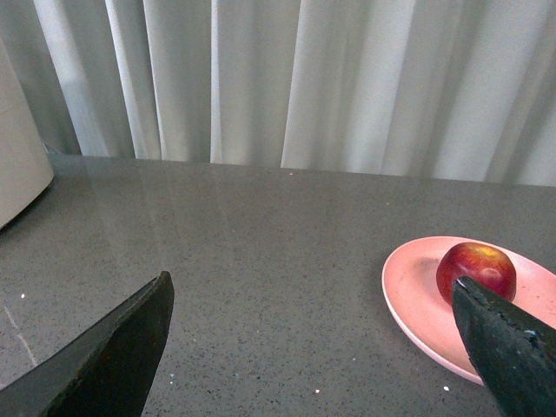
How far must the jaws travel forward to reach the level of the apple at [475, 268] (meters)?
0.216 meters

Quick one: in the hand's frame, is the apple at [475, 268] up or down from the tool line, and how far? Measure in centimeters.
16.9 centimeters down

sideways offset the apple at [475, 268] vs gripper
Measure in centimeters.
20.7 centimeters right

